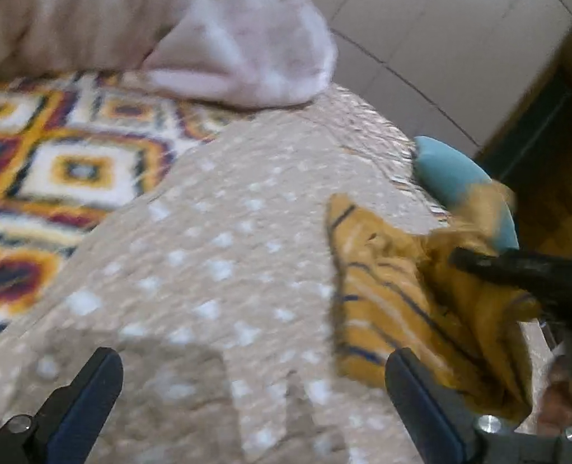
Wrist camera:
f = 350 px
**Question:** What's nearer the camera in this picture, the point at [149, 275] or the point at [505, 156]?
A: the point at [505, 156]
B: the point at [149, 275]
**Answer:** B

**Question:** Give me the depth of the point at [192, 419].
A: 410mm
B: 721mm
C: 133mm
D: 234mm
**Answer:** C

**Question:** Quick one: the point at [23, 228] or the point at [318, 151], which is farther out from the camera?
A: the point at [318, 151]
B: the point at [23, 228]
**Answer:** A

**Question:** For the point at [273, 216] and the point at [41, 302], which is farther from the camera?
A: the point at [41, 302]
B: the point at [273, 216]
**Answer:** B

